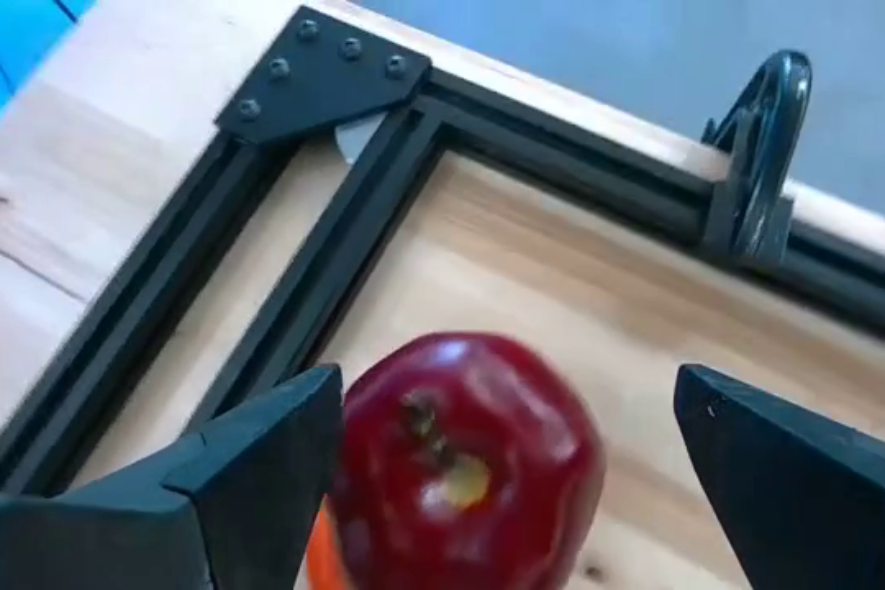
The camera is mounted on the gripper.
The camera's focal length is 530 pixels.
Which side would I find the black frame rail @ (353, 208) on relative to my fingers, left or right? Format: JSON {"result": "left"}
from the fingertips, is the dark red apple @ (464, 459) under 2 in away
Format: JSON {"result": true}
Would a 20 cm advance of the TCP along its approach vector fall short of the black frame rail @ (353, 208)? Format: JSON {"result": false}
